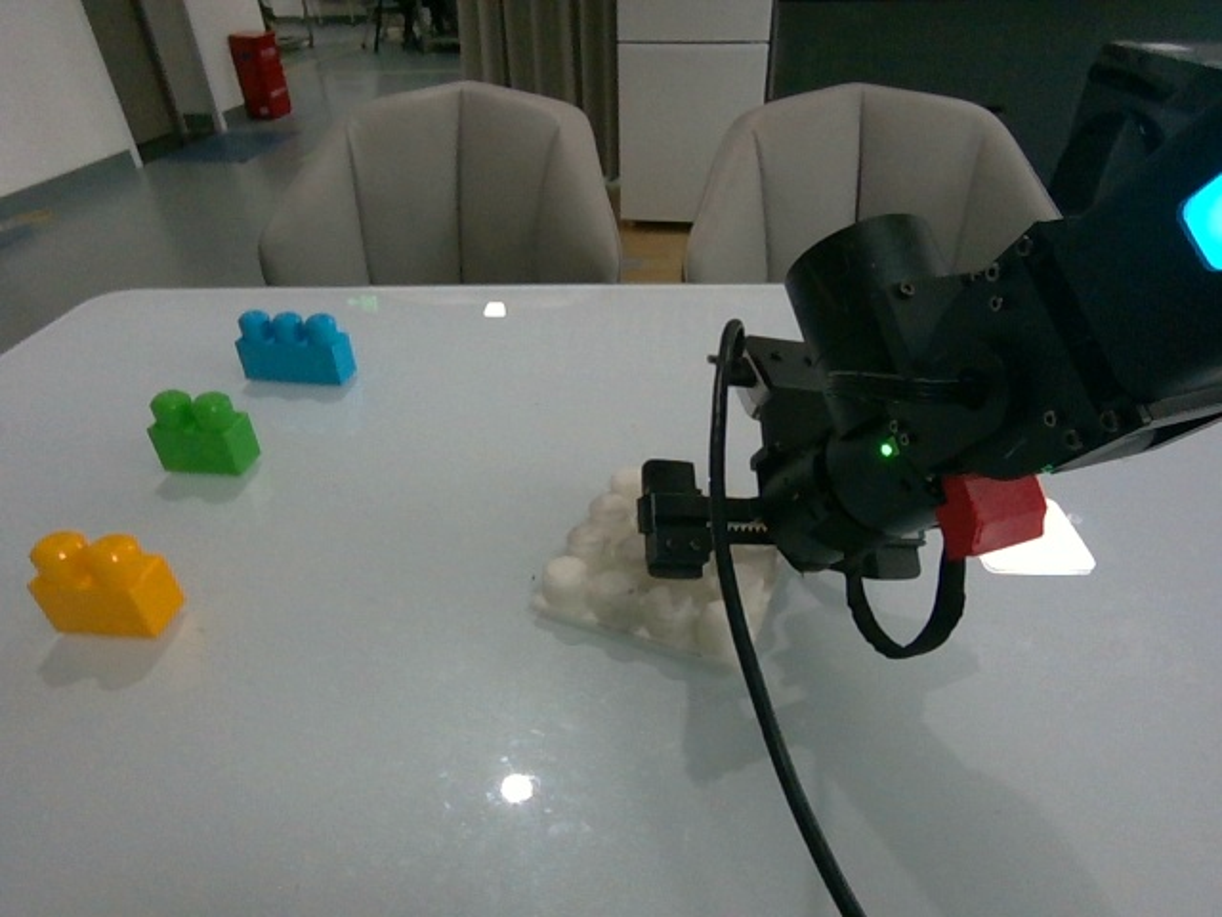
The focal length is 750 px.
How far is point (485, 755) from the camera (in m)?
0.372
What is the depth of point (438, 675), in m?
0.412
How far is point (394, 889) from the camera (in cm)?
31.8
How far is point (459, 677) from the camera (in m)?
0.406
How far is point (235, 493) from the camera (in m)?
0.553
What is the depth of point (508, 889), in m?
0.315
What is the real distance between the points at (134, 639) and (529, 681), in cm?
23.8
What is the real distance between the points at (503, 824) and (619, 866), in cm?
5.7
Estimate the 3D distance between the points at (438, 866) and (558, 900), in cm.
5.7
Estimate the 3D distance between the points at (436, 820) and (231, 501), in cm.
31.3
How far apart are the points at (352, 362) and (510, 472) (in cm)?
21.5
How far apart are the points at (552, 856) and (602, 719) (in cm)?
7.5
